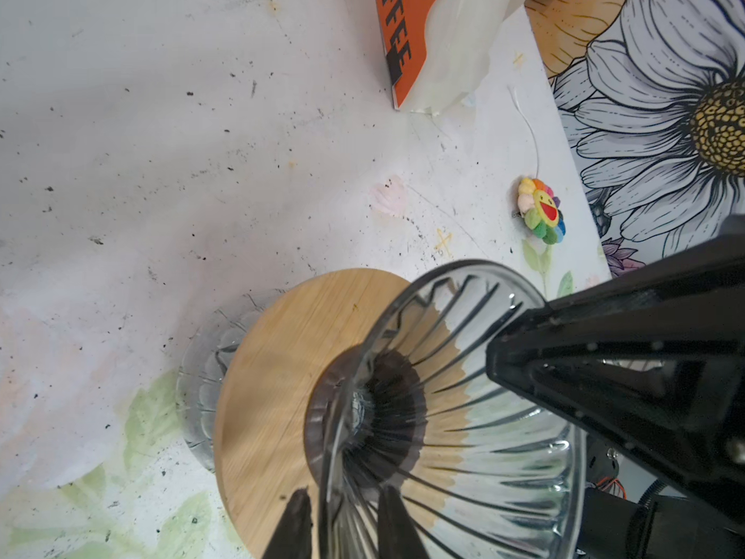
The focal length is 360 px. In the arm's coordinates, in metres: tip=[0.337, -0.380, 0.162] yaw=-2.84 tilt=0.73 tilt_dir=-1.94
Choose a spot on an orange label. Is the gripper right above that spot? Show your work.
Orange label: at (409, 41)
Spot straight below the gripper: (287, 466)
Error right in the picture ≈ 0.118 m
Error up in the picture ≈ 0.251 m
Picture right, in the arm's axes = (cos(yaw), sin(yaw)) = (cos(-2.84), sin(-2.84)) = (-0.955, -0.297)
Picture up, in the arm's axes = (-sin(yaw), cos(yaw)) = (0.297, -0.955)
Move = error right · picture right + error up · picture up = 0.118 · (-0.955, -0.297) + 0.251 · (0.297, -0.955) = (-0.038, -0.275) m
Target = tip + move = (0.337, -0.380) + (-0.038, -0.275) = (0.299, -0.655) m
Distance to move = √((-0.038)² + (-0.275)²) = 0.278 m
Lined up (within 0.02 m)? 0.278 ≥ 0.02, so no
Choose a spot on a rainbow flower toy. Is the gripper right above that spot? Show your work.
Rainbow flower toy: at (541, 209)
Spot straight below the gripper: (287, 466)
Error right in the picture ≈ 0.301 m
Error up in the picture ≈ 0.167 m
Picture right, in the arm's axes = (cos(yaw), sin(yaw)) = (cos(-2.84), sin(-2.84)) = (-0.955, -0.297)
Picture up, in the arm's axes = (-sin(yaw), cos(yaw)) = (0.297, -0.955)
Move = error right · picture right + error up · picture up = 0.301 · (-0.955, -0.297) + 0.167 · (0.297, -0.955) = (-0.238, -0.249) m
Target = tip + move = (0.337, -0.380) + (-0.238, -0.249) = (0.099, -0.629) m
Distance to move = √((-0.238)² + (-0.249)²) = 0.344 m
Lined up (within 0.02 m)? 0.344 ≥ 0.02, so no
